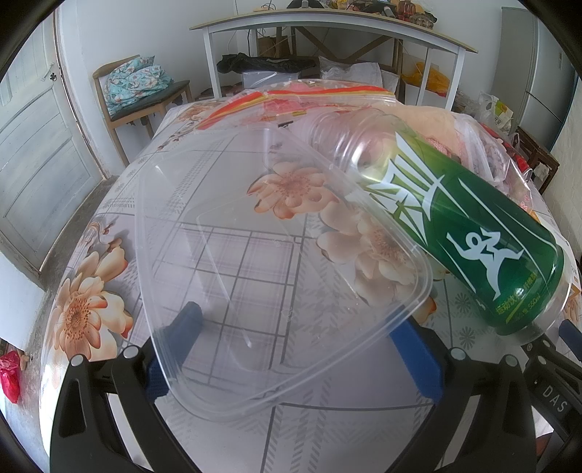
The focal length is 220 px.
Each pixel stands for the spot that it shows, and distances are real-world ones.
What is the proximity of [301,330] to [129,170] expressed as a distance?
9.78 inches

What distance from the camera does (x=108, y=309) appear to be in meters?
0.107

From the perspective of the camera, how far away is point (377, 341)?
9.9cm

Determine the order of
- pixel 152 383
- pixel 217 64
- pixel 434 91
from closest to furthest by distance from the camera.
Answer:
pixel 152 383
pixel 217 64
pixel 434 91

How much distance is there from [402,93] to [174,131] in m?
1.992

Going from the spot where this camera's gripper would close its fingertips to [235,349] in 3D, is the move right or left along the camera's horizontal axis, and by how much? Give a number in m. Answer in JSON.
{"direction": "left", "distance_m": 0.026}

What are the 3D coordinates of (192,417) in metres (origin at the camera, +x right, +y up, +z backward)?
(-0.046, -0.081, -0.075)

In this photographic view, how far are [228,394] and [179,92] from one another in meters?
1.173

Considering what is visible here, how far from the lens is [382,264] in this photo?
11.5cm

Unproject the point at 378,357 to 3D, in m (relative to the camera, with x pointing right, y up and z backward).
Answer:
(0.044, -0.055, -0.096)

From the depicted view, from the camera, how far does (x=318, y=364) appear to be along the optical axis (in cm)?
9.5

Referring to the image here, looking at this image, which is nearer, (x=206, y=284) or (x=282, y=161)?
(x=206, y=284)

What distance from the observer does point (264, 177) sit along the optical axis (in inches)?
6.88

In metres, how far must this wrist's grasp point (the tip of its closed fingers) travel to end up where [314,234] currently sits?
0.045

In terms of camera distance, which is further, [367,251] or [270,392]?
[367,251]

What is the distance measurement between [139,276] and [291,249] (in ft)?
0.332

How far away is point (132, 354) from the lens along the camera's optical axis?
0.058 m

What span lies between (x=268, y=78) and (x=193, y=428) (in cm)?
120.3

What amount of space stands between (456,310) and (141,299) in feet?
0.635

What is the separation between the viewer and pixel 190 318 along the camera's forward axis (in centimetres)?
9.5

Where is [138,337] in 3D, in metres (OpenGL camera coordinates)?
(-0.087, -0.053, -0.100)

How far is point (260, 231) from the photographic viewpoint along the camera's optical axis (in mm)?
143

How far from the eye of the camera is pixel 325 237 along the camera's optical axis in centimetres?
13.4

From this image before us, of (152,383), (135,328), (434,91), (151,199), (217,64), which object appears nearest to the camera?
(152,383)

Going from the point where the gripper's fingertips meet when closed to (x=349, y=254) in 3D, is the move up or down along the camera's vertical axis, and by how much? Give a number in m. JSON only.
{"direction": "up", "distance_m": 0.030}

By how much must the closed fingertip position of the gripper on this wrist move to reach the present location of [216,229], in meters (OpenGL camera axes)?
(-0.049, 0.046, -0.015)

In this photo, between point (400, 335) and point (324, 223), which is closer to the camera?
point (400, 335)
